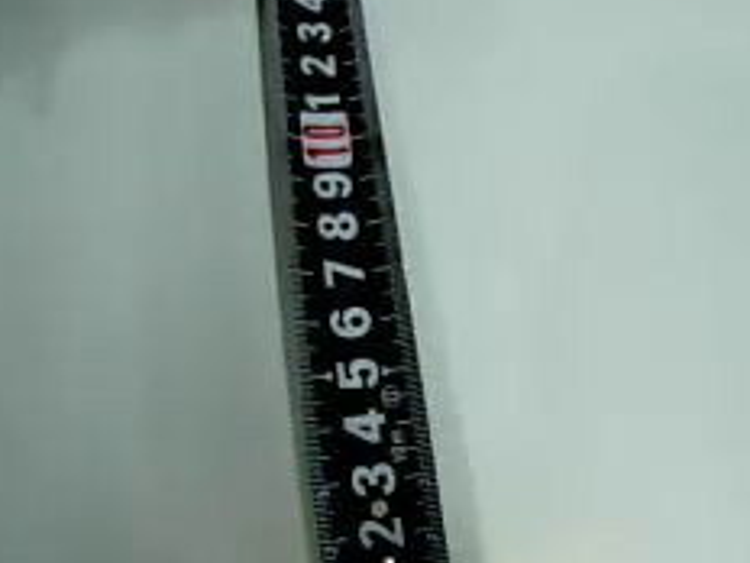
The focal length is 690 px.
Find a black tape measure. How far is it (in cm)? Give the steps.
Location: (360, 399)
Edge pixels: (278, 272), (400, 253)
Span in the image = sqrt((400 - 278)^2 + (272 - 253)^2) = 123 px
True span ≈ 2.3 cm
Distance = focal length * true span / span in the image = 690 * 2.3 / 123 = 12.9 cm
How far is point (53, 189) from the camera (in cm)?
15.9
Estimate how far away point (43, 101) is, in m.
0.168
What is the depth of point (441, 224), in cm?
15.0
